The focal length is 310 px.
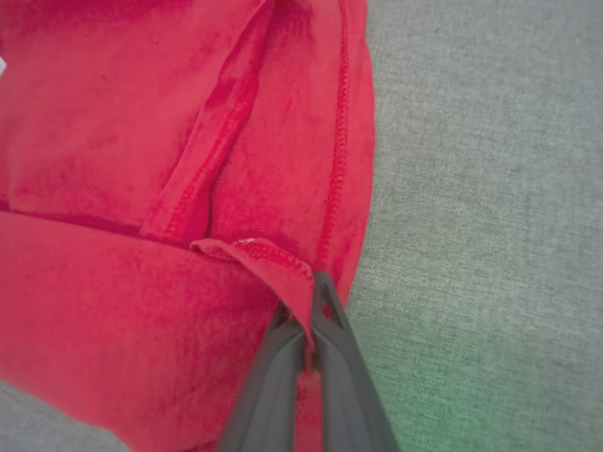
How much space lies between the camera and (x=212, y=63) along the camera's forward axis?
126mm

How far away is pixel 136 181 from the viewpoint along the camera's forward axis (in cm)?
11.6

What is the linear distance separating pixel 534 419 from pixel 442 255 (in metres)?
0.06

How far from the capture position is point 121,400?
9.8cm

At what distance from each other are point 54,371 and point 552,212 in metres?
0.19

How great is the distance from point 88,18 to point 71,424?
17.5 cm

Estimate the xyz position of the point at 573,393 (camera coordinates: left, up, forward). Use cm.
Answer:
(-8.9, -5.5, 9.7)

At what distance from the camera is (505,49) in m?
0.14

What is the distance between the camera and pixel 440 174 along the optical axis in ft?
0.40

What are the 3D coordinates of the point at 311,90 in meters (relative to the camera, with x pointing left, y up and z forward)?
(-0.004, 0.053, 0.119)

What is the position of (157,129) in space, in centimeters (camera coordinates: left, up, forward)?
(5.7, 3.8, 12.2)

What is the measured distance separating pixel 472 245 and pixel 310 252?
6.1cm

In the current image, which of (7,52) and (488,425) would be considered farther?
(7,52)

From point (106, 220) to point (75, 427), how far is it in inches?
3.11

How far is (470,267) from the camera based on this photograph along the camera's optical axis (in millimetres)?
111

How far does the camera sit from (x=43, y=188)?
11.6cm

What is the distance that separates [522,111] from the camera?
0.414 ft

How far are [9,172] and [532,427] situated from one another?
0.22m

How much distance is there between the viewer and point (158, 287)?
0.10m

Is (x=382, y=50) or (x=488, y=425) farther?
(x=382, y=50)
